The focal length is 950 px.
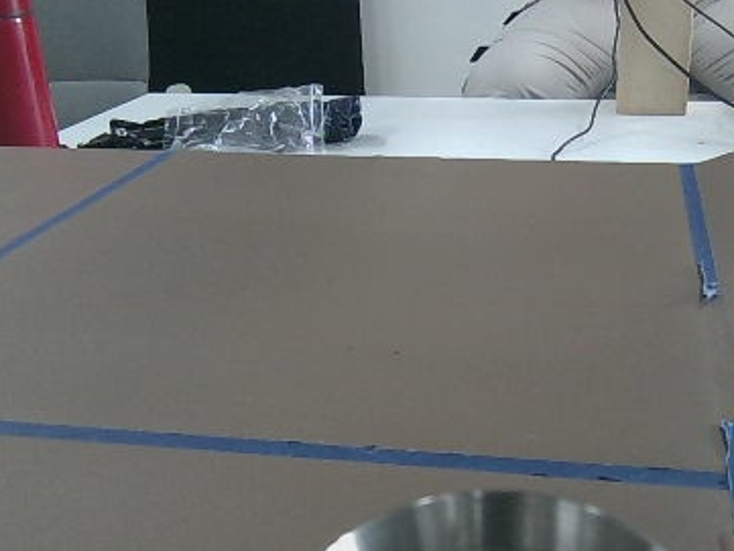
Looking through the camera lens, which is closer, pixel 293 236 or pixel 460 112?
pixel 293 236

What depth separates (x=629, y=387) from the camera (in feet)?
1.259

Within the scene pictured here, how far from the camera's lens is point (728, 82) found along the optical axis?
148.3 cm

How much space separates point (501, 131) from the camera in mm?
1216

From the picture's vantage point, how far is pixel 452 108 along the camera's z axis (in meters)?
1.353

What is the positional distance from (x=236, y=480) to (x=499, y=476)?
9.4cm

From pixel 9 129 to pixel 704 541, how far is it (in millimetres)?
760

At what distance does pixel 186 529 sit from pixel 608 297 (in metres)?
0.244

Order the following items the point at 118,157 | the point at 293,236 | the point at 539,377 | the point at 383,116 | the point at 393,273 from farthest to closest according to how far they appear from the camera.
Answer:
the point at 383,116 > the point at 118,157 > the point at 293,236 > the point at 393,273 > the point at 539,377

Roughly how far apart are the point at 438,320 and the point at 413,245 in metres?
0.104

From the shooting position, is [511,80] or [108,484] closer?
[108,484]

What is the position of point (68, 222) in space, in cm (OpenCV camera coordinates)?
(-18.9, -3.3, 63.0)

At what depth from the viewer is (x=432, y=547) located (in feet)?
0.430

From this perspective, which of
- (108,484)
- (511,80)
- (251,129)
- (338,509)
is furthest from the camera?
(511,80)

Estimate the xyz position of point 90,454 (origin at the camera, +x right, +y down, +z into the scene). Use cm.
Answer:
(-10.4, 6.8, 36.9)

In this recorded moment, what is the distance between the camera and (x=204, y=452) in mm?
364

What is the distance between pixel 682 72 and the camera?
48.00 inches

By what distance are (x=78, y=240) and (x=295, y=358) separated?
226 millimetres

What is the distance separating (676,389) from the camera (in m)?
0.379

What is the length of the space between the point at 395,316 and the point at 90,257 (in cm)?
20.3

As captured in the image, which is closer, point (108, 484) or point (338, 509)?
point (338, 509)

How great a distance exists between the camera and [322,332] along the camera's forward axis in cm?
45.4

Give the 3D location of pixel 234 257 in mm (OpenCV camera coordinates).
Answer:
(-75, -10, 553)
